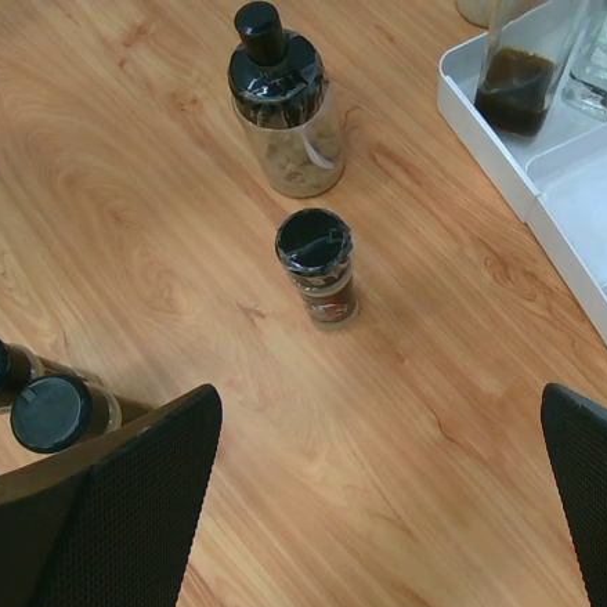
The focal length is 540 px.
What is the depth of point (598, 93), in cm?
41.1
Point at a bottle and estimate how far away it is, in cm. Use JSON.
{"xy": [282, 90], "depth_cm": 31.2}
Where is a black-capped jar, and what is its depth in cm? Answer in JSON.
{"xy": [61, 411], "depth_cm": 26.5}
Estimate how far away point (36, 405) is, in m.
0.27
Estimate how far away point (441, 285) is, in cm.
39.2
